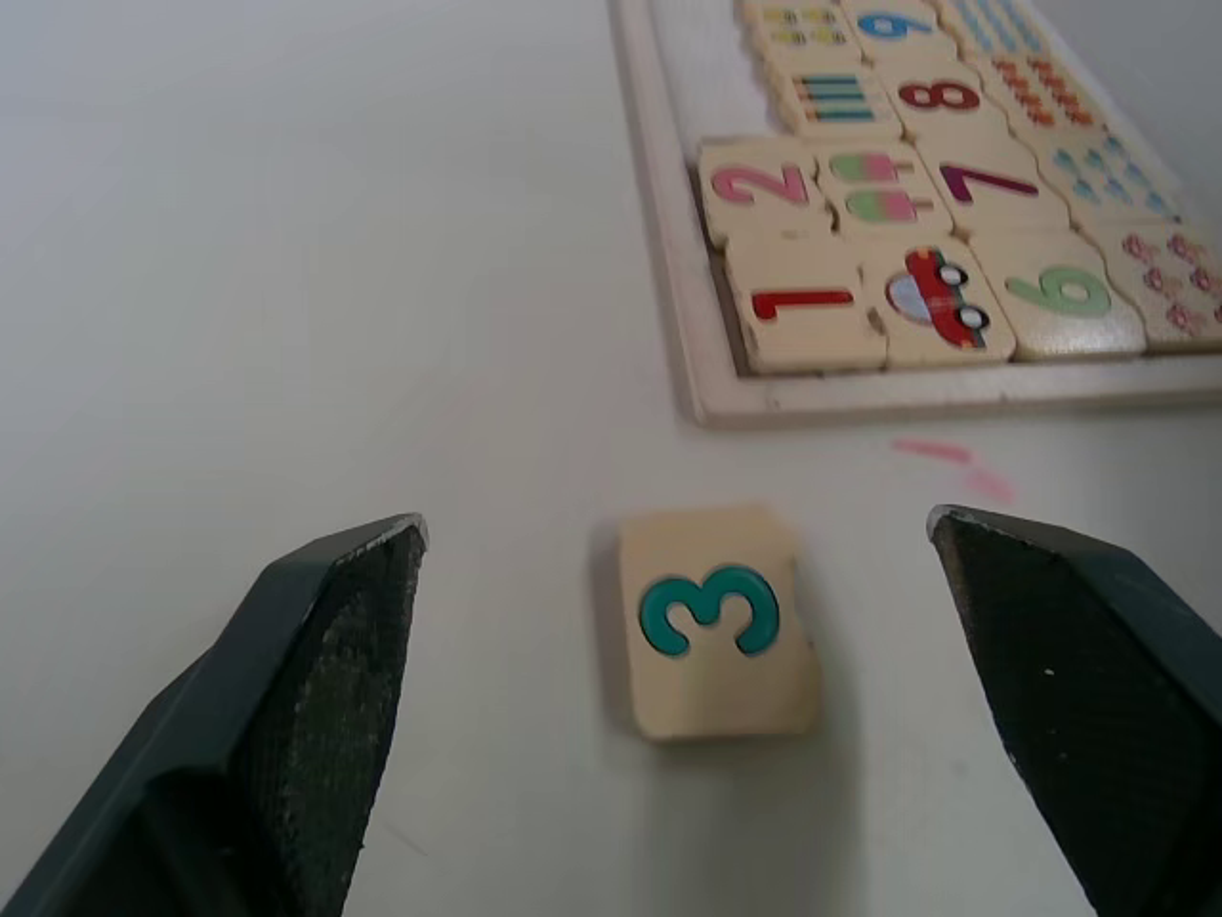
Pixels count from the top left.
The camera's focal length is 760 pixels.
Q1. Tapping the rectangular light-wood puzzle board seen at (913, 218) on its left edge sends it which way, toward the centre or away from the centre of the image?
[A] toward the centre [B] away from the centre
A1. B

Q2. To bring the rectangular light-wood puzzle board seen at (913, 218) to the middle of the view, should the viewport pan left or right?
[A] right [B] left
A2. A

